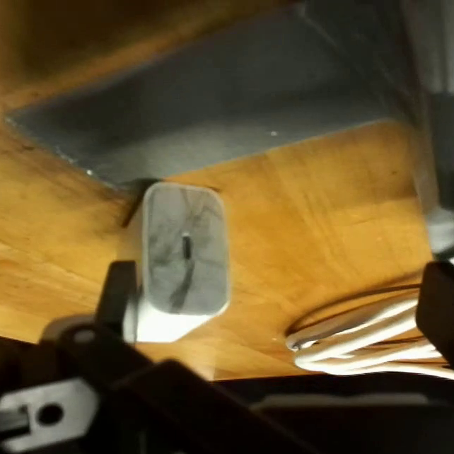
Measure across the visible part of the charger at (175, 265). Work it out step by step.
Actual span: about 2.8 cm
Opposite edges: (139, 261), (229, 272)
Span in the image = sqrt((229 - 139)^2 + (272 - 261)^2) = 91 px
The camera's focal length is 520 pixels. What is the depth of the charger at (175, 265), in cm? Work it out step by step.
Distance = focal length * actual span / span in the image = 520 * 2.8 / 91 = 16.0 cm
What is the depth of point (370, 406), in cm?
9.1
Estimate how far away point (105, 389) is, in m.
0.09
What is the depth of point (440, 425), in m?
0.09
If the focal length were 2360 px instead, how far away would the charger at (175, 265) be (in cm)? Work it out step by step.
Distance = focal length * actual span / span in the image = 2360 * 2.8 / 91 = 72.6 cm
